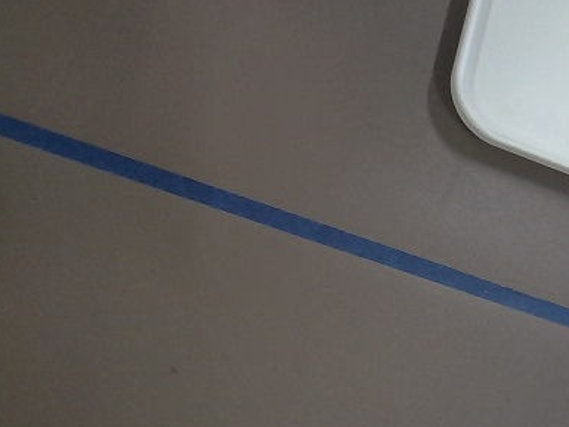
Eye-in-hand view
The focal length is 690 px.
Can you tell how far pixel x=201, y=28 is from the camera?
352 millimeters, roughly.

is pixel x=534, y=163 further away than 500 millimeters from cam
No

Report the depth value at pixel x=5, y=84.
The camera is 327 millimeters from pixel x=5, y=84.

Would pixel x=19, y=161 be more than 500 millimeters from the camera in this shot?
No

